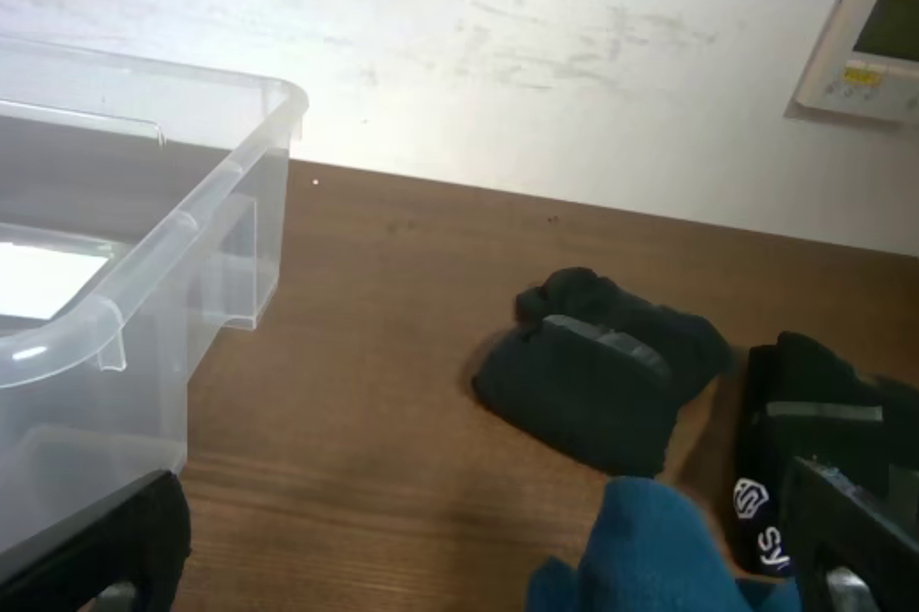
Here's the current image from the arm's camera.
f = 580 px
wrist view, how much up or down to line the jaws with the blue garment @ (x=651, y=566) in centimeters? In the wrist view, the vertical jog that puts the tool tip in line with the blue garment @ (x=651, y=566) is 6.2 centimeters down.
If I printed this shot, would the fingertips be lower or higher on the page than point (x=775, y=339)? In the shot, the fingertips appear lower than point (x=775, y=339).
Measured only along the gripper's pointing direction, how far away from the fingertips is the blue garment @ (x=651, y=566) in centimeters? Moving straight along its axis, the tool tip reaches the level of the blue garment @ (x=651, y=566) after 3.9 centimeters.
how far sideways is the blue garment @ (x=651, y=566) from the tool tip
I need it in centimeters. The off-center distance of the blue garment @ (x=651, y=566) from the gripper centerline is 5.2 centimeters right.
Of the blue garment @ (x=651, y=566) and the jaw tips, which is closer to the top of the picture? The jaw tips are nearer the top of the picture than the blue garment @ (x=651, y=566).
